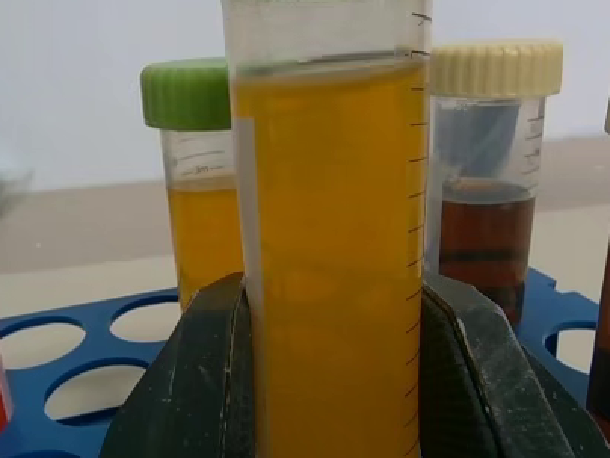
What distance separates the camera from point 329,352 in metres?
0.08

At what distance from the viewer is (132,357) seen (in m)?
0.16

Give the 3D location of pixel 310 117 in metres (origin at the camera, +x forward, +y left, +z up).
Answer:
(0.075, -0.001, 0.014)

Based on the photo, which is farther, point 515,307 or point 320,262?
point 515,307

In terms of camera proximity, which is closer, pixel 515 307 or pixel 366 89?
pixel 366 89

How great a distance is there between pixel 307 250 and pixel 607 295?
0.216 feet

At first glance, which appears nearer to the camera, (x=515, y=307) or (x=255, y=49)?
(x=255, y=49)

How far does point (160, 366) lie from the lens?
7.3 cm

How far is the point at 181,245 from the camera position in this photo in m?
0.14

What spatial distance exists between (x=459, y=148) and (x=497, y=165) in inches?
0.42

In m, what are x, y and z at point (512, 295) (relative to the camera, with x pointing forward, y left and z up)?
(0.170, -0.058, -0.019)

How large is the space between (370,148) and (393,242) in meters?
0.01

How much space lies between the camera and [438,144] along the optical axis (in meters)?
0.16

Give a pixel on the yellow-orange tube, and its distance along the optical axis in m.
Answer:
(334, 313), 0.079 m

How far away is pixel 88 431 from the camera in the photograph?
132mm

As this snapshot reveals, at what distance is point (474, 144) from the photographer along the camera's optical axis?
153mm

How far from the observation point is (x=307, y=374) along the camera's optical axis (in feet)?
0.27

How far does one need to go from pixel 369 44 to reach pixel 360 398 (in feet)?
0.15

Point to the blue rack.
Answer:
(94, 375)
